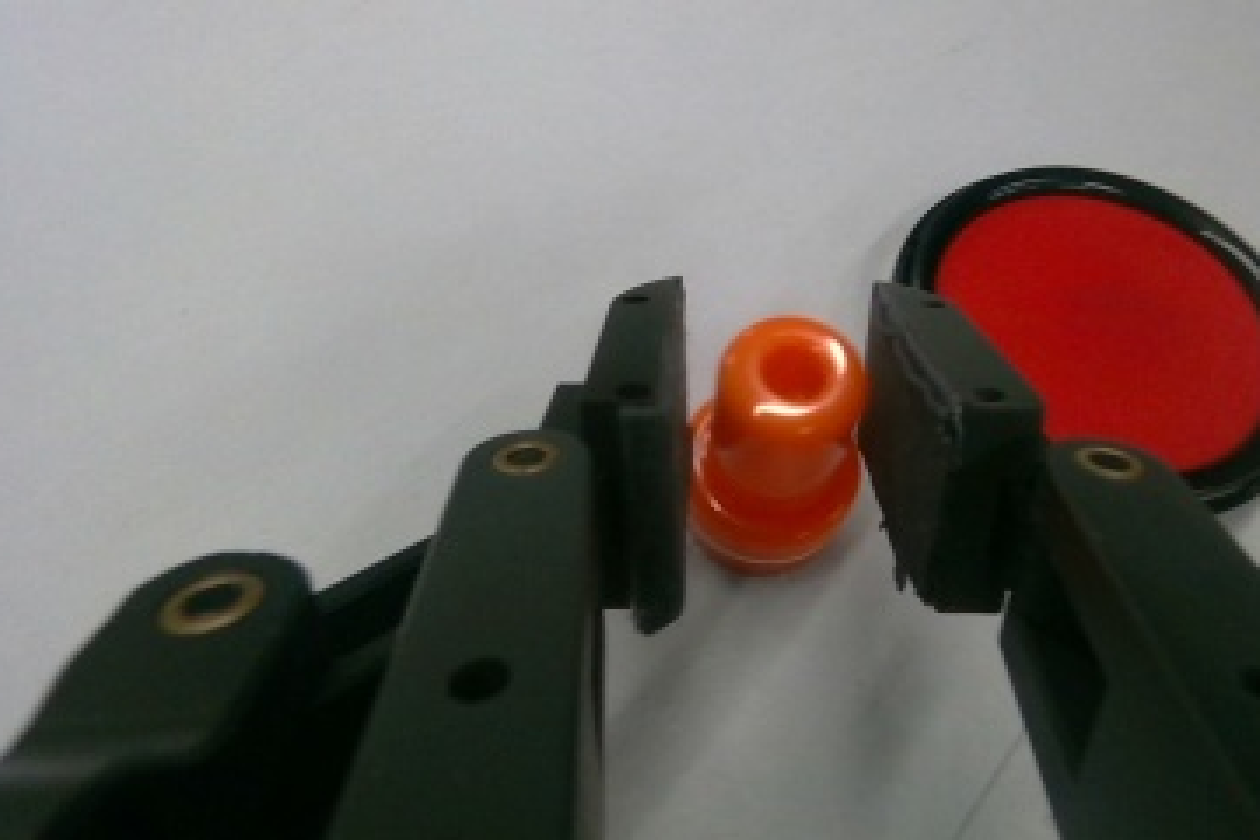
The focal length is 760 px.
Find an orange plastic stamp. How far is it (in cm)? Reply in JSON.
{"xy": [771, 495], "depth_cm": 9.8}
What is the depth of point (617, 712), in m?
0.10
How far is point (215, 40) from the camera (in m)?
0.16
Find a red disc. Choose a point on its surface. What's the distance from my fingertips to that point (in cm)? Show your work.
Where the fingertips would meet: pixel (758, 387), depth ≈ 10.8 cm
Red disc: pixel (1118, 313), depth ≈ 12.5 cm
Forward = object depth - fingertip depth = 12.5 - 10.8 = 1.7 cm
Right of the fingertips ≈ 6.0 cm
Down from the fingertips ≈ -1.3 cm
Straight-line distance = sqrt(forward^2 + right^2 + down^2) = sqrt(1.7^2 + 6.0^2 + (-1.3)^2) = 6.4 cm
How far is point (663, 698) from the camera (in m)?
0.10
